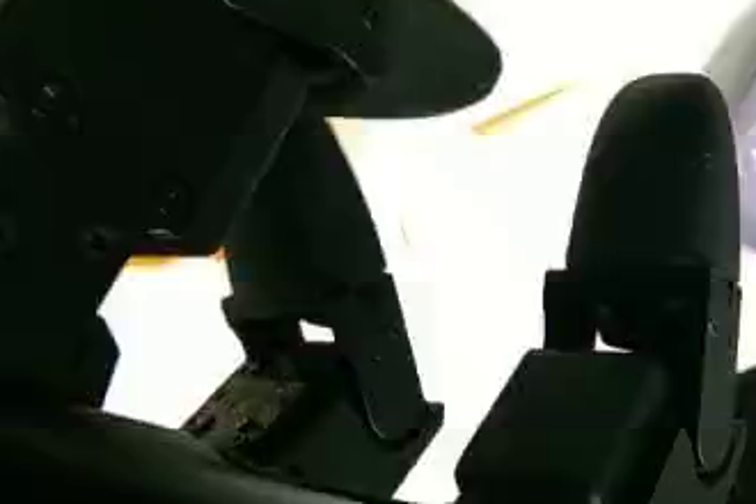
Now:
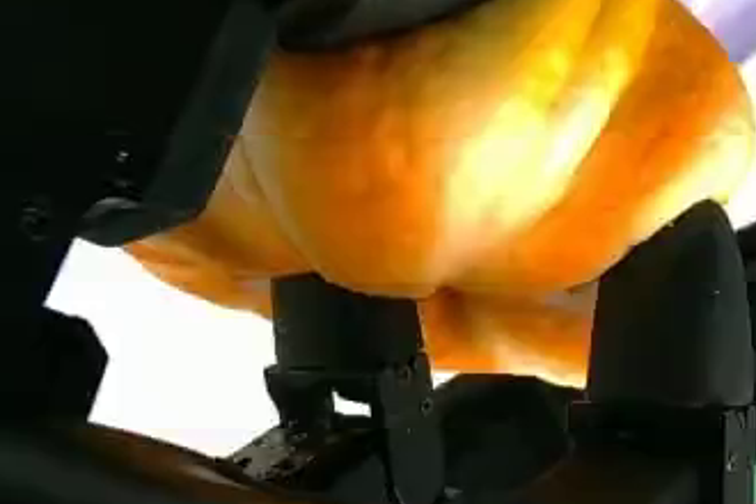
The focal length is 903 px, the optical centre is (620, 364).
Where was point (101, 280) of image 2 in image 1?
[507, 306]
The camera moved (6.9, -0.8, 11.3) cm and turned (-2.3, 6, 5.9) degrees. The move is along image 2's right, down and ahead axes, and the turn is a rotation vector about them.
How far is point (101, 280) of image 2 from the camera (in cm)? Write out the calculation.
Same point in image 1: (507, 306)
Lens distortion: small
With the camera's turn undone = (507, 306) rotated by (2.3, -6, -5.9) degrees = (402, 285)
Disparity in x = 402 - 101 = 301 px
Pixels from centre = 402 - 620 = -218 px
Depth = (focal length * move right - pixels from centre * move ahead) / disparity = (903 * 6.9 - (-218) * 11.3) / 301 = (6230.7 - (-2463.4)) / 301 = 8694.1 / 301 = 28.9 cm
